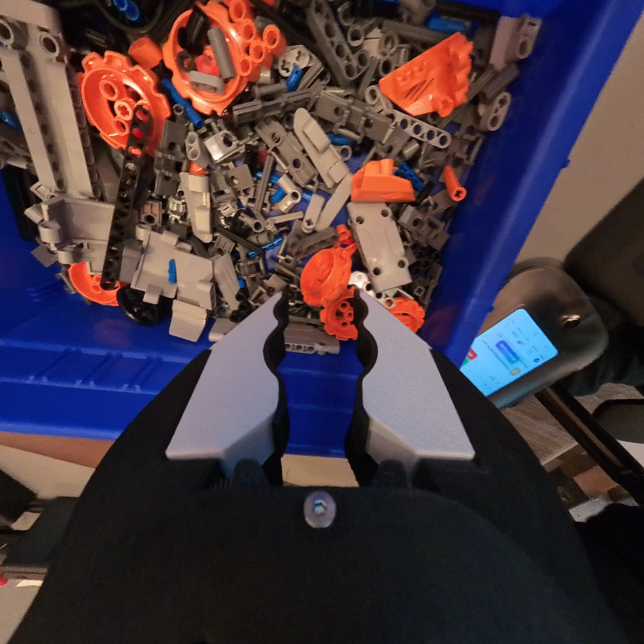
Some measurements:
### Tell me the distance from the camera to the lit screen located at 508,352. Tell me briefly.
Close to 8.3in.

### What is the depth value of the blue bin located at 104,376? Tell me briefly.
5.9in from the camera.

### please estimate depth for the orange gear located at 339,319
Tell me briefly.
7.1in, roughly.

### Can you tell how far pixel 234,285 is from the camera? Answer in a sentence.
The depth is 7.2in.

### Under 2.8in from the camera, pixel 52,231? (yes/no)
No

